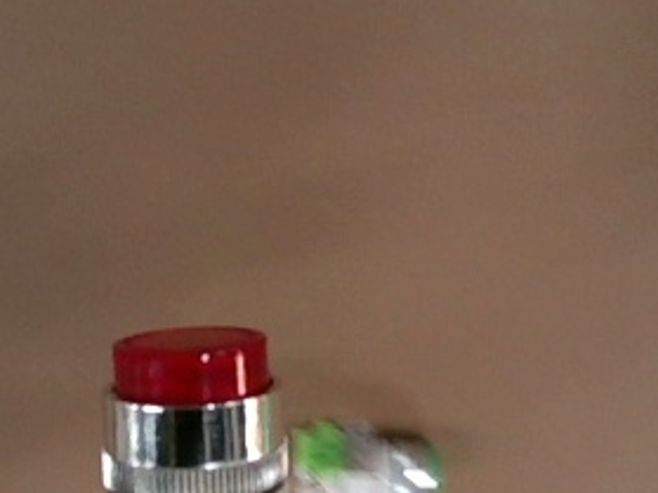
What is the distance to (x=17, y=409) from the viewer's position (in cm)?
41.7

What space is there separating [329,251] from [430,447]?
0.109 meters

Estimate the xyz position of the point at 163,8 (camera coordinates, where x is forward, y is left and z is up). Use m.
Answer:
(0.327, 0.060, 0.085)

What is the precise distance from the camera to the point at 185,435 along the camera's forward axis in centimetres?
13.0

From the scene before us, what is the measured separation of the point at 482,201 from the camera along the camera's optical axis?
1.195 feet

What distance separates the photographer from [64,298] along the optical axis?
15.20 inches

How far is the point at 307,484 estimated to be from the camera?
39.9cm

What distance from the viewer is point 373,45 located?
0.334 meters

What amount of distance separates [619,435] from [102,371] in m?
0.235

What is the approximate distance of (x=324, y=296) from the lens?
385 mm

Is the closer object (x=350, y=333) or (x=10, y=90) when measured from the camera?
(x=10, y=90)

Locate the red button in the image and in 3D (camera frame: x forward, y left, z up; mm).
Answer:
(192, 451), at (130, 20, -30)

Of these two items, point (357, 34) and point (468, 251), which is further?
point (468, 251)

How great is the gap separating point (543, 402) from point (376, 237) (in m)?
0.113

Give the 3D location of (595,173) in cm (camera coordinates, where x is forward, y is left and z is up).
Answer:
(35.8, -10.1, 2.8)

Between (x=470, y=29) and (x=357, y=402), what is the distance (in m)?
0.173

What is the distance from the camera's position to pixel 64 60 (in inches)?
13.20

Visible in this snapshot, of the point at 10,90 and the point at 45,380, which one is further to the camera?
the point at 45,380
